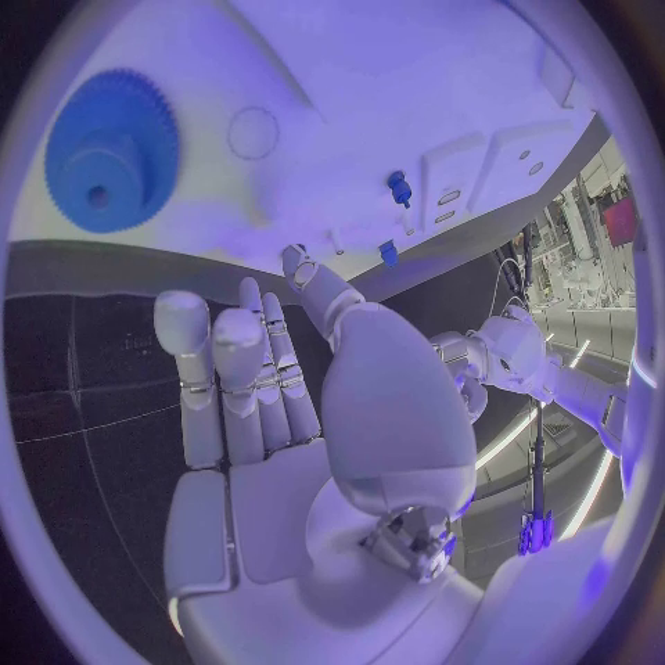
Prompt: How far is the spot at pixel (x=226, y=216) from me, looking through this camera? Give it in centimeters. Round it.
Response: 10

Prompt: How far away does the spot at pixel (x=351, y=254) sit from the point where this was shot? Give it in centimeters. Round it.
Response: 23

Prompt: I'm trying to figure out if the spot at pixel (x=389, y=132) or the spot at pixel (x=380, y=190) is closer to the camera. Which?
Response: spot at pixel (x=389, y=132)

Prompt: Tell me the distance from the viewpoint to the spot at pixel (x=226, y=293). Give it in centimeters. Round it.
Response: 20

